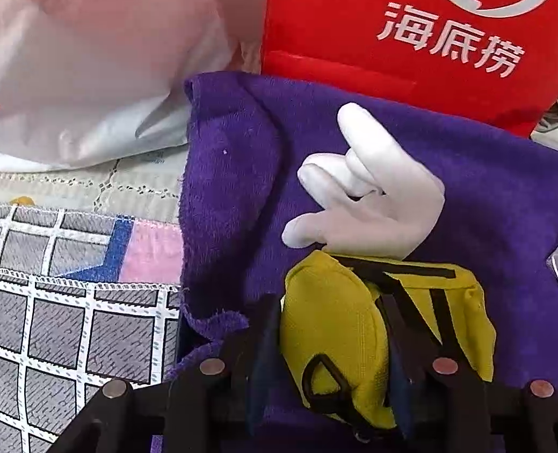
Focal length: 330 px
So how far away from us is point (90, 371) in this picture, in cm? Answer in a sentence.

From where the picture was taken, point (90, 371) is about 13.5 cm away.

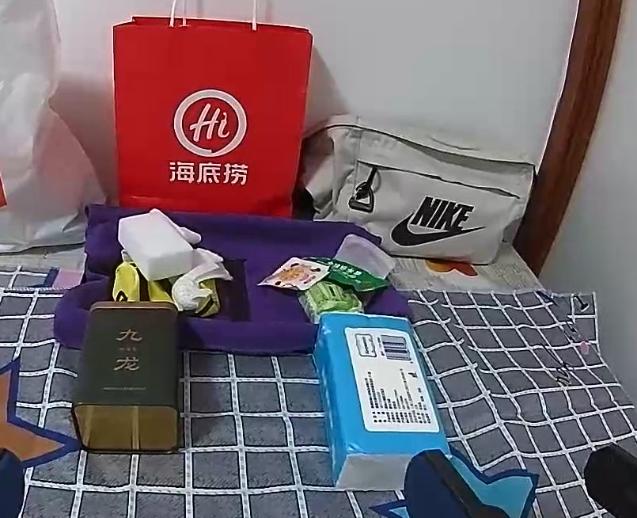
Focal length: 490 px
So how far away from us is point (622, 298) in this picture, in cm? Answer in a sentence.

From where the picture was taken, point (622, 298) is about 68.3 cm away.

